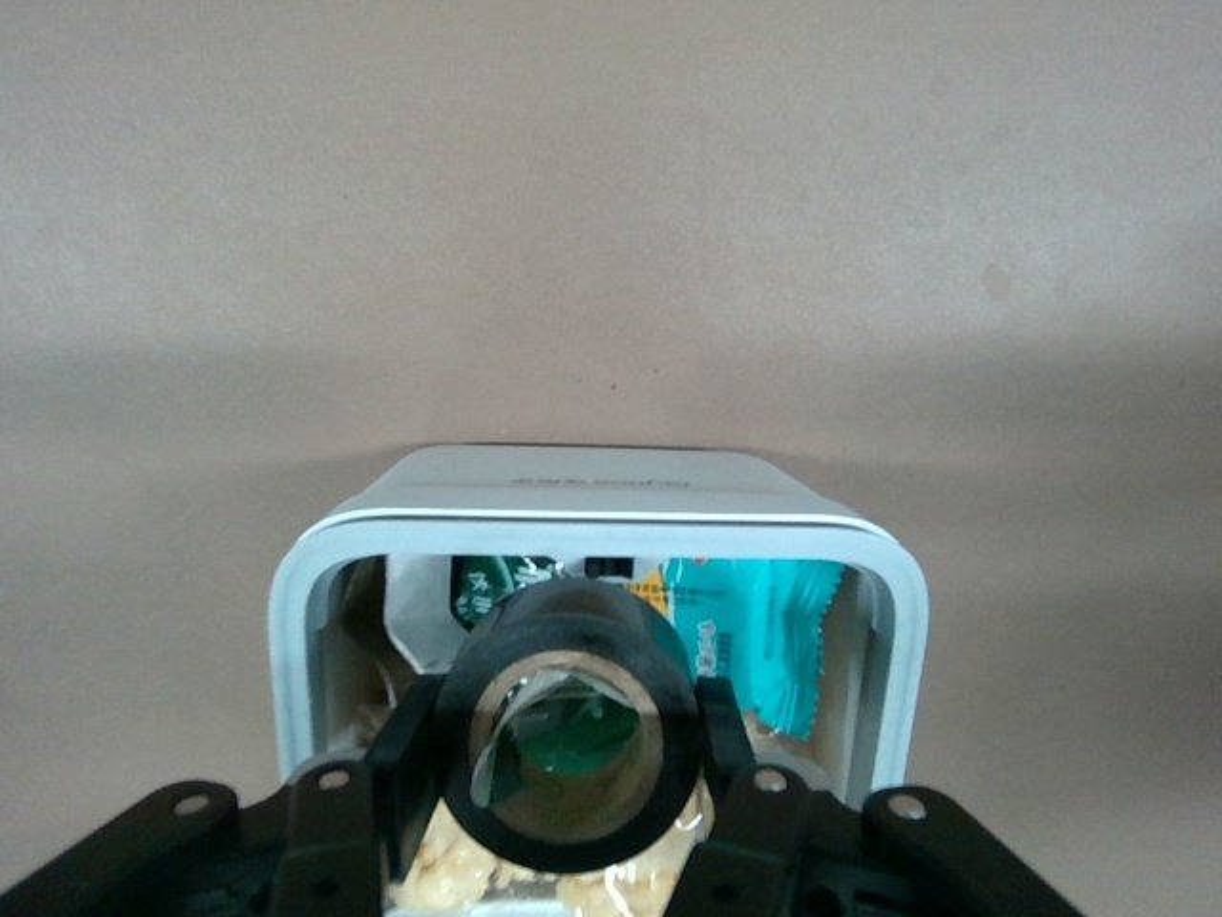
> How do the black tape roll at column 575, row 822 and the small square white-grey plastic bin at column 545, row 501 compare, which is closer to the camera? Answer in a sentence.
When the black tape roll at column 575, row 822 and the small square white-grey plastic bin at column 545, row 501 are compared by distance to the camera, the closer is the black tape roll.
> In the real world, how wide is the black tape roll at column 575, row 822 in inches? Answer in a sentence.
To grasp the black tape roll at column 575, row 822, the gripper must open about 1.9 in.
